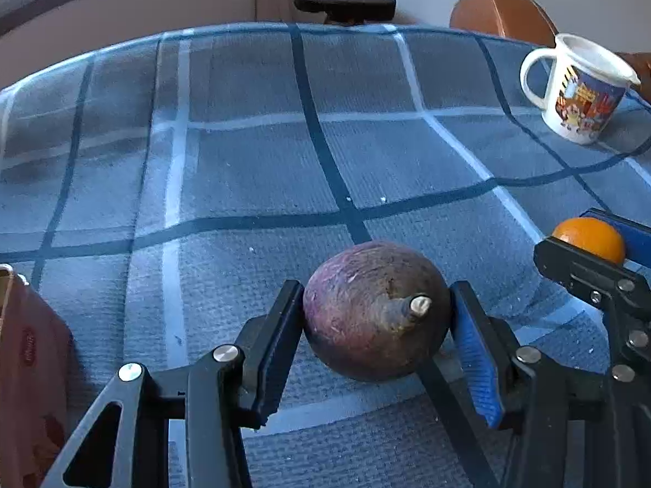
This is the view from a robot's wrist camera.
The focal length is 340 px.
- Discarding the one that sits higher in the picture, which of the dark round stool at [344, 6] or the small orange at [591, 234] is kept?
= the small orange
- To narrow the gap between the small orange at [591, 234] and the dark purple fruit at [377, 301] by nudging only the dark purple fruit at [377, 301], which side of the dark purple fruit at [377, 301] do you touch, right or left, in the camera's view?
= left
- If both were moved onto an empty tray, which would take up less of its surface, the white cartoon-print mug at [589, 80] or the dark purple fruit at [377, 301]?
= the dark purple fruit
- To drag the dark purple fruit at [377, 301] away from the small orange at [591, 234], should I pull it leftward in the picture?
= yes
- If I crop a thin strip at a time from the left side, which of the dark round stool at [344, 6] or the white cartoon-print mug at [589, 80] stays in the picture longer?
= the white cartoon-print mug
- Pushing the dark round stool at [344, 6] over toward the white cartoon-print mug at [589, 80]: right or left, camera view?
= right
